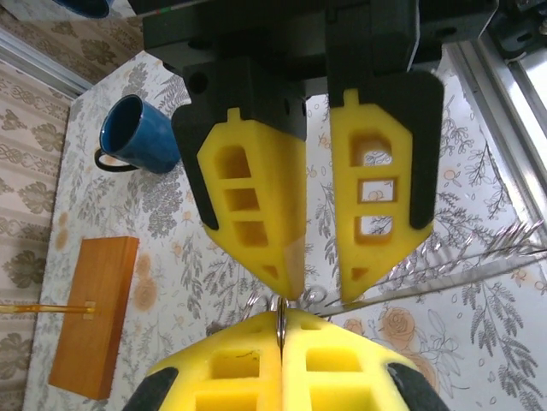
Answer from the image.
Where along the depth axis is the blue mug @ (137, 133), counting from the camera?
The distance from the camera to the blue mug @ (137, 133) is 42.0cm.
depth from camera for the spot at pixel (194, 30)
In camera coordinates, the spot at pixel (194, 30) has a depth of 8.6cm.
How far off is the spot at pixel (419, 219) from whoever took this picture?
The estimated depth of the spot at pixel (419, 219) from the camera is 8.7cm.
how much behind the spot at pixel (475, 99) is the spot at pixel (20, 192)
The depth of the spot at pixel (20, 192) exceeds that of the spot at pixel (475, 99) by 31.4cm.
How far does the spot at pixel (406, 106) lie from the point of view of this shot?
The spot at pixel (406, 106) appears at a camera distance of 7.6cm.
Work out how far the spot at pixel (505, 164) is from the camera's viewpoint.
The depth of the spot at pixel (505, 164) is 27.7cm.
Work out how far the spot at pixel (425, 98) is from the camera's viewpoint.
The distance from the camera to the spot at pixel (425, 98) is 7.5cm.
